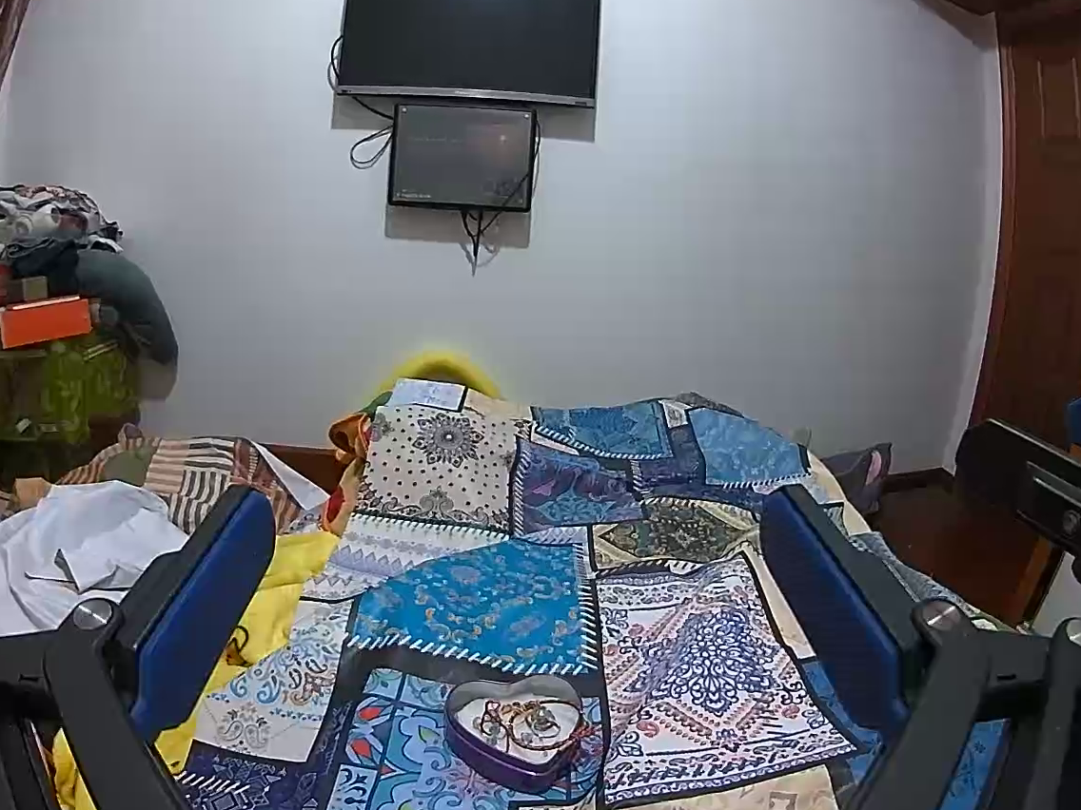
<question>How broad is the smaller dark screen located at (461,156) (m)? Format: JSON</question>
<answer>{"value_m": 0.38}</answer>
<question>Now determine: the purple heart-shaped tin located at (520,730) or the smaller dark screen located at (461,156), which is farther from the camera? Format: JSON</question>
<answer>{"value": "smaller dark screen"}</answer>
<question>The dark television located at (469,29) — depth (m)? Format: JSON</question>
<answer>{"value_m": 1.49}</answer>
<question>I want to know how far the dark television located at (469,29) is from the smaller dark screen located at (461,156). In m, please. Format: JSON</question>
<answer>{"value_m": 0.37}</answer>
